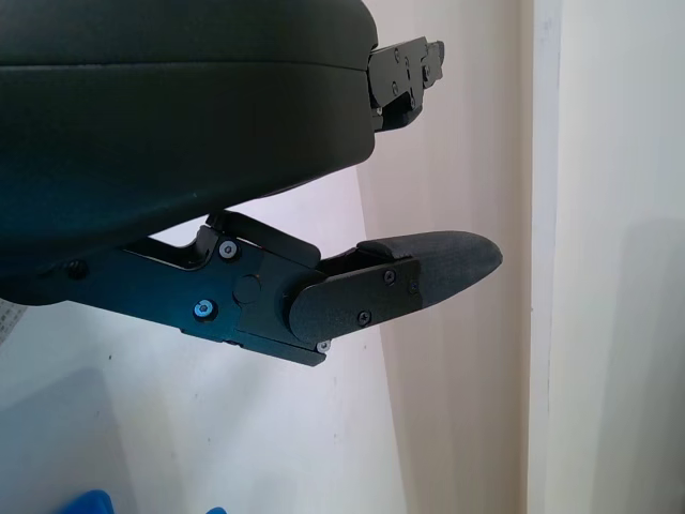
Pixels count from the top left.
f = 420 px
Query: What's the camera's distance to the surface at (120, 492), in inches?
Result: 8 in.
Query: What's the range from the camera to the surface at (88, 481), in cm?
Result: 18 cm.
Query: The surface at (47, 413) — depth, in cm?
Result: 16 cm.
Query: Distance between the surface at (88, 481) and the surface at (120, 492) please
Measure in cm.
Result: 2 cm.
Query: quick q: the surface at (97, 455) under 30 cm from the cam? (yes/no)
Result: Yes.
